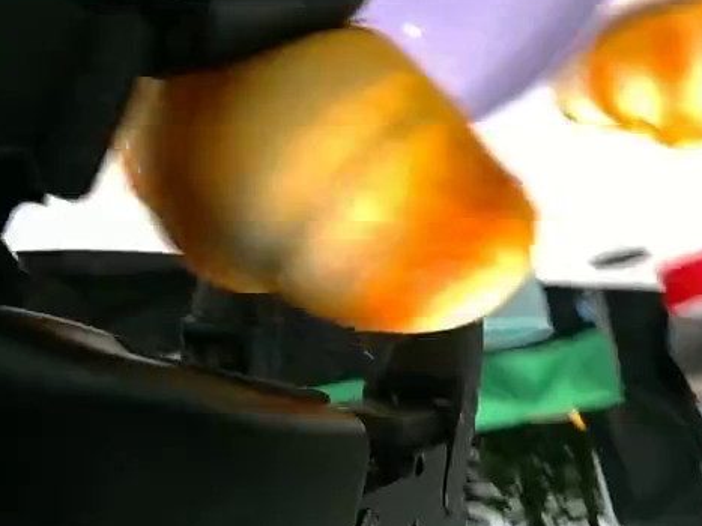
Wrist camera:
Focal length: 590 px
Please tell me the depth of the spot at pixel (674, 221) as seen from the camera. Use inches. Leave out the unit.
18.8
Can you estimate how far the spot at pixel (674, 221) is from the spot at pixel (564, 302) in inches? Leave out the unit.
20.9
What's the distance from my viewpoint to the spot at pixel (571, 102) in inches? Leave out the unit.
11.1
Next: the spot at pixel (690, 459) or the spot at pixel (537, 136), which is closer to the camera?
spot at pixel (537, 136)
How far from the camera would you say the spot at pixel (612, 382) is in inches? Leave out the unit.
39.1
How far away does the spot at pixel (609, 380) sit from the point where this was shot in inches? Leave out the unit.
39.0
